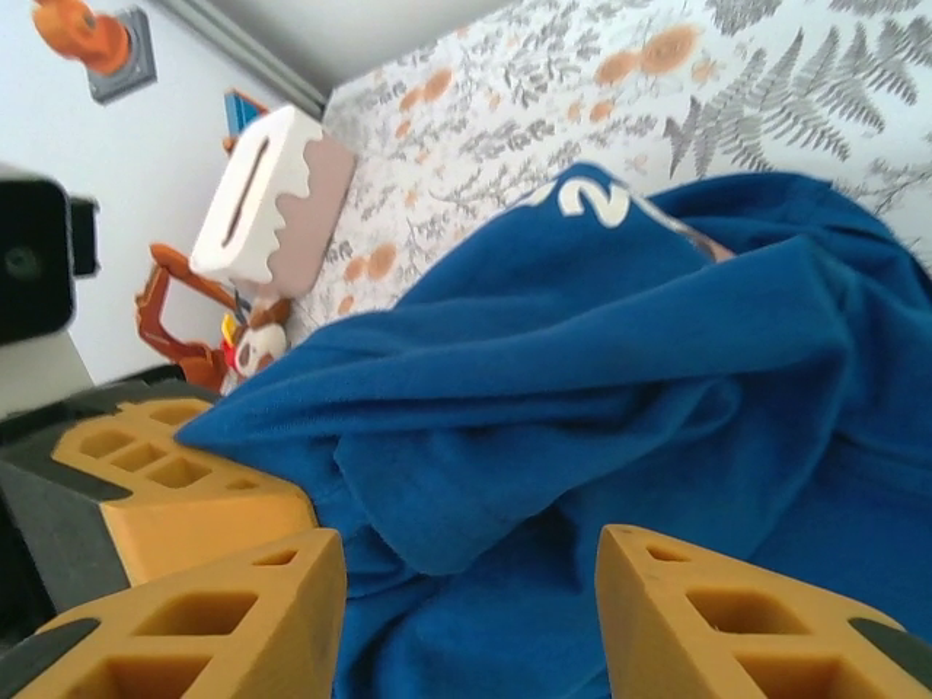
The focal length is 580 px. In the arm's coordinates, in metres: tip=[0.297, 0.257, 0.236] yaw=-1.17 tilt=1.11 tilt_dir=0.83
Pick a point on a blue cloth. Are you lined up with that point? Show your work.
Blue cloth: at (577, 377)
Going straight down, the gripper lands at: (804, 617)
Gap right in the image ≈ 0.008 m (measured parallel to the ground, though from here the point appears left of the landing spot)
Gap up in the image ≈ 0.040 m
Image right, in the arm's axes = (cos(yaw), sin(yaw)) = (cos(-1.17), sin(-1.17)) = (0.390, -0.921)
Image up, in the arm's axes = (-sin(yaw), cos(yaw)) = (0.921, 0.390)
Move = gap right × image right + gap up × image up = 0.008 × (0.390, -0.921) + 0.040 × (0.921, 0.390) = (0.040, 0.008) m
Target = tip + move = (0.297, 0.257) + (0.040, 0.008) = (0.337, 0.265) m
Distance to move = √(0.040² + 0.008²) = 0.041 m
Lined up (within 0.02 m)? 0.041 ≥ 0.02, so no
